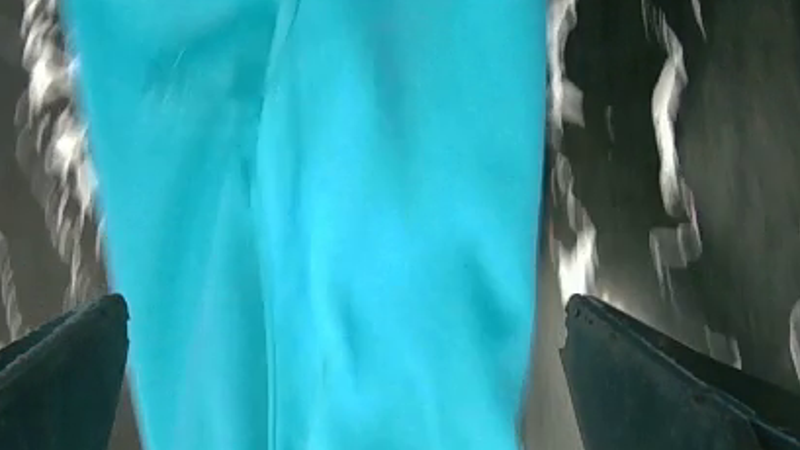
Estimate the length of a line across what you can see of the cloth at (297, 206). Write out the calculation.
Real size: about 19.7 cm
Edges: (99, 210), (540, 203)
Size in pixels = sqrt((540 - 99)^2 + (210 - 203)^2) = 441 px
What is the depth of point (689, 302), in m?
0.297
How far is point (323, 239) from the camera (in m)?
0.309
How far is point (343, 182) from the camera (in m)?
0.300
